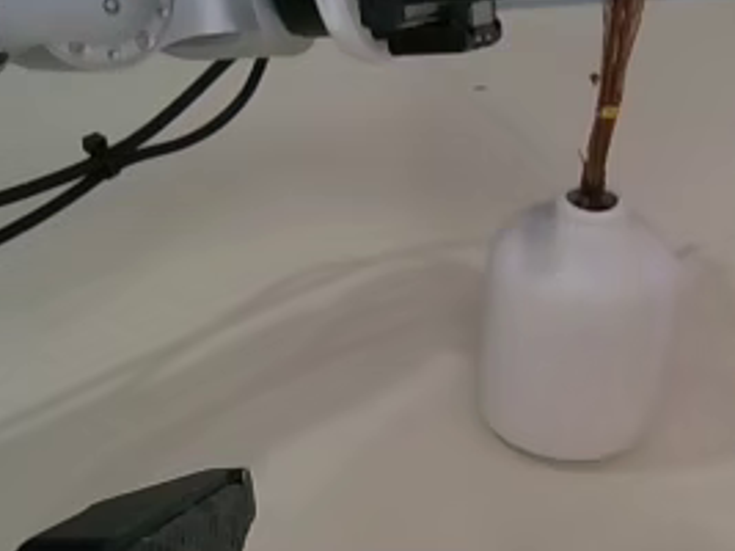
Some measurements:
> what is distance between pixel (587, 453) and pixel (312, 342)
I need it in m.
0.132 meters
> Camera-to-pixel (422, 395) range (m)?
0.436 meters
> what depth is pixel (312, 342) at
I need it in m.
0.465 meters
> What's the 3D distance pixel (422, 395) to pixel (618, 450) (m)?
0.084 meters
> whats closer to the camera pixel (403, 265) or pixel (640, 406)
Pixel (640, 406)
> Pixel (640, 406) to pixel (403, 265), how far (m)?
0.163 meters
